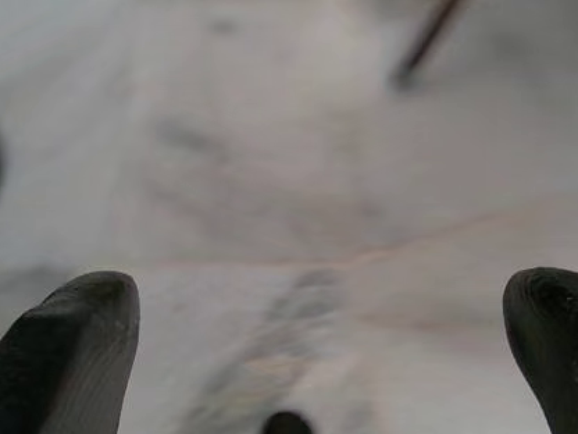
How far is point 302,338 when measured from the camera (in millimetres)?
644

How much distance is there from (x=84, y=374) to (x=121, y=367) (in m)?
0.022

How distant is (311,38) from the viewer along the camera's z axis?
0.798m

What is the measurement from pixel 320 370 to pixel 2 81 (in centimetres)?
62.9

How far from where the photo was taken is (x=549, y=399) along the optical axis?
0.088 metres

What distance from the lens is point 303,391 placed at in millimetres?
627

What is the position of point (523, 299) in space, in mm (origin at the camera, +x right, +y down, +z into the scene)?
(39, 14, 96)

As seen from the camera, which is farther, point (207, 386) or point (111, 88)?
point (111, 88)

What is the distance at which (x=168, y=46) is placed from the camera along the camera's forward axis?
805 millimetres

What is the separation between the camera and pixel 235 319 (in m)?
0.658

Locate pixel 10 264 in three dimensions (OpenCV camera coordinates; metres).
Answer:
(-0.390, 0.068, 0.752)

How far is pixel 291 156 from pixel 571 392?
0.667m

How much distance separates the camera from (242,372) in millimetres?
639

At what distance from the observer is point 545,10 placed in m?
0.875

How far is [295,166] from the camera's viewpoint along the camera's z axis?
732 mm

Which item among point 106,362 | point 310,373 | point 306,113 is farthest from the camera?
point 306,113

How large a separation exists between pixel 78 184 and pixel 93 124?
3.53 inches

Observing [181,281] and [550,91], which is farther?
[550,91]

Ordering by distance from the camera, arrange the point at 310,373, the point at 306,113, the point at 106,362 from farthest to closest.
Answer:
the point at 306,113, the point at 310,373, the point at 106,362

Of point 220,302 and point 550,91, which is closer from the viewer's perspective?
point 220,302

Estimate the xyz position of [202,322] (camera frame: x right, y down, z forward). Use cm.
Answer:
(-10.5, 12.8, 66.2)

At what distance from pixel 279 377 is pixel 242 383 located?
4.4cm

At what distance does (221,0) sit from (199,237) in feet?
1.168
